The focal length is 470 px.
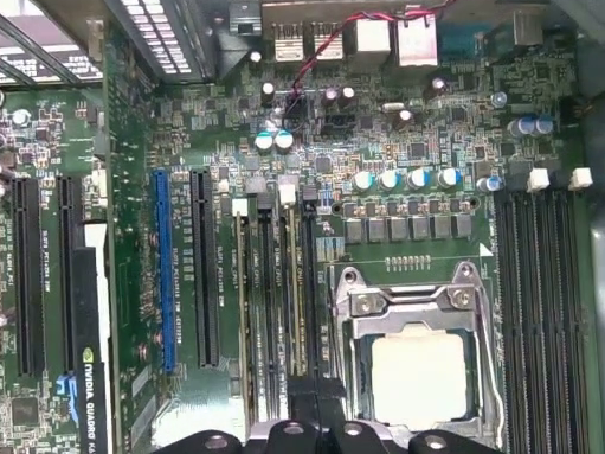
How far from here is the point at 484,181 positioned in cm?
22.4

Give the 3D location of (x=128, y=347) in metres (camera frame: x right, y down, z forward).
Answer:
(-0.059, 0.041, 0.157)

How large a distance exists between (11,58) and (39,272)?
0.094m

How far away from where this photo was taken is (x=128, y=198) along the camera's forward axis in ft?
0.539

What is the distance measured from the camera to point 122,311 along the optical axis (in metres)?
0.153

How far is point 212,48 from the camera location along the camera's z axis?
20.4 centimetres

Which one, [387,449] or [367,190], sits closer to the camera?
[387,449]

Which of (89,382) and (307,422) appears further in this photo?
(89,382)

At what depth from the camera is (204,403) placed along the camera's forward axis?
21.9cm

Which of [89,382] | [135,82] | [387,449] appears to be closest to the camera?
[387,449]

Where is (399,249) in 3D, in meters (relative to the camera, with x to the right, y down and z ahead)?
(0.046, 0.011, 0.226)

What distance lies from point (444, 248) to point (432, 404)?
0.238ft

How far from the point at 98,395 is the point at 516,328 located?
0.184m

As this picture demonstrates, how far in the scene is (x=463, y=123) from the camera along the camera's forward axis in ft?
0.754

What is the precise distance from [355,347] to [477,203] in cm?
9.1

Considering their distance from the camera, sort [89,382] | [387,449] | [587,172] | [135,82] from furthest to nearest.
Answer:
[587,172] > [135,82] > [89,382] > [387,449]

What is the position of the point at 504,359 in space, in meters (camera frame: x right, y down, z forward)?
(0.097, 0.063, 0.228)

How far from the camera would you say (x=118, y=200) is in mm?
154

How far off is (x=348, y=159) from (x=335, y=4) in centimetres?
6.9

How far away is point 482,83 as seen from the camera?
0.758 feet

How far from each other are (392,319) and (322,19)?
13.8cm

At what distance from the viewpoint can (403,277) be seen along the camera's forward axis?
22.6 cm

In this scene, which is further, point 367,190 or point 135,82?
point 367,190
